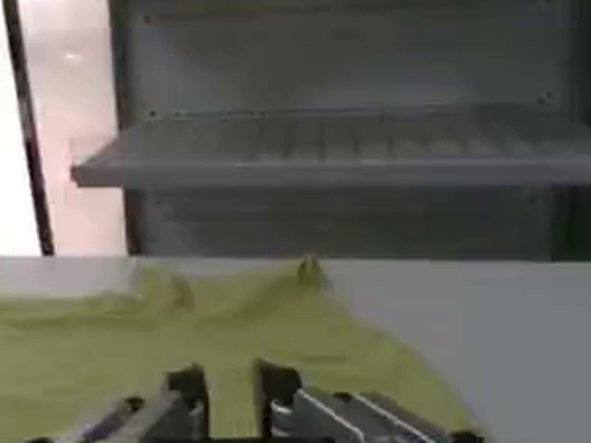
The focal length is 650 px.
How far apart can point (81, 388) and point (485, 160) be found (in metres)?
0.810

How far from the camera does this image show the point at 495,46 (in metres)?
1.323

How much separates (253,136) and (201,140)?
9.5 cm

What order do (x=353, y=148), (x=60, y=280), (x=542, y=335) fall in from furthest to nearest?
(x=353, y=148)
(x=60, y=280)
(x=542, y=335)

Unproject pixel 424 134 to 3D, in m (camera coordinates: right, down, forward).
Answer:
(0.220, -0.149, 1.177)

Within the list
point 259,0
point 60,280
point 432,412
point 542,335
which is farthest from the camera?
point 259,0

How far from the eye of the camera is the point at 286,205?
142.3 cm

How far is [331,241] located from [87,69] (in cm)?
74.3

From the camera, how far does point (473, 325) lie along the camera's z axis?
422mm

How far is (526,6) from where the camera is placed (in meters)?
1.296

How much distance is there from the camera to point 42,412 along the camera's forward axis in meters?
0.332

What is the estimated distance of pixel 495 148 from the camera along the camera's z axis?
1098 mm

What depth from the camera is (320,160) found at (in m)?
1.057

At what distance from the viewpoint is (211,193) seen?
56.07 inches

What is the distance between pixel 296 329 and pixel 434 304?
10.0cm

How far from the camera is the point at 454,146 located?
1106mm

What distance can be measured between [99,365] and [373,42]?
108.6 cm

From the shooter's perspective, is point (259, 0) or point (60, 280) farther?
point (259, 0)

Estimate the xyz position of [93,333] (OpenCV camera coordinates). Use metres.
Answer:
(-0.132, 0.073, 0.412)

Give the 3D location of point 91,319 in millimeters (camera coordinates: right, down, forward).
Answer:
(-139, 67, 429)

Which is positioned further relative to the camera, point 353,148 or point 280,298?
point 353,148

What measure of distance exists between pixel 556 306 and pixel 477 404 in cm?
13.4

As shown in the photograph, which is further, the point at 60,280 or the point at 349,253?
the point at 349,253
